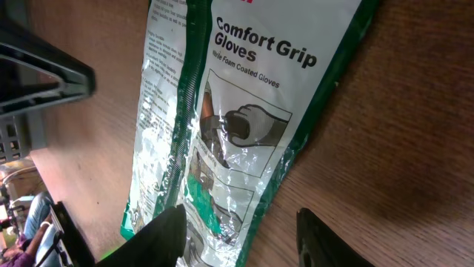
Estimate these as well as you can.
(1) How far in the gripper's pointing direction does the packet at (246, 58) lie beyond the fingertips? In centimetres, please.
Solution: 4
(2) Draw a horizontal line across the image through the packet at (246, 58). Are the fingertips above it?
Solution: no
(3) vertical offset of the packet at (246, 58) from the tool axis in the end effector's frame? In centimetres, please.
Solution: up by 6
